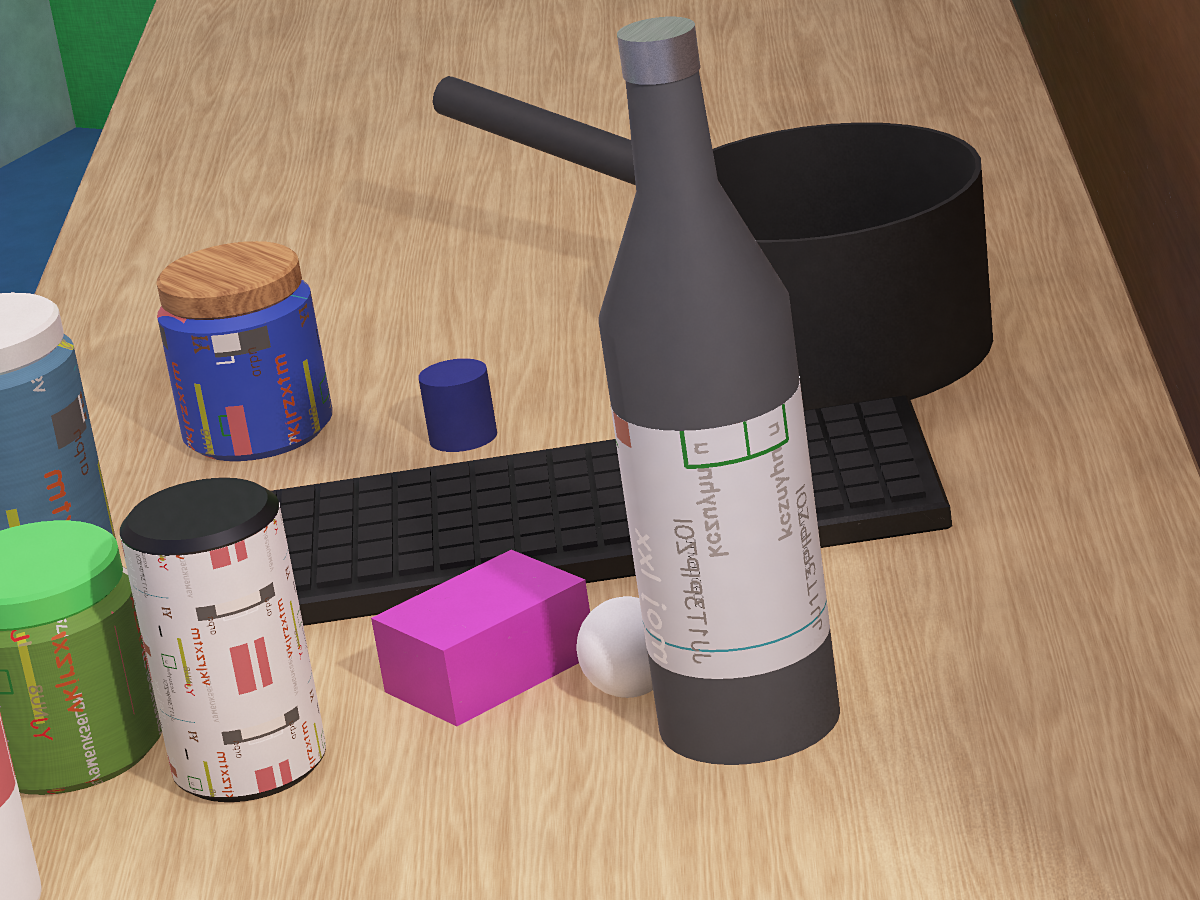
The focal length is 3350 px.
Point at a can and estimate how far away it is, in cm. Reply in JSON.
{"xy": [224, 638], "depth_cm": 135.8}
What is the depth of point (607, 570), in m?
1.531
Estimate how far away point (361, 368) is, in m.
1.812
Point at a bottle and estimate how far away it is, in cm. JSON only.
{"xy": [711, 439], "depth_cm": 130.5}
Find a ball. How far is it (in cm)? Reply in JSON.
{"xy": [615, 648], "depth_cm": 140.5}
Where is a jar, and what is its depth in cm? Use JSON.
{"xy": [243, 351], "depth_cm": 168.8}
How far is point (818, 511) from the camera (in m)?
1.536
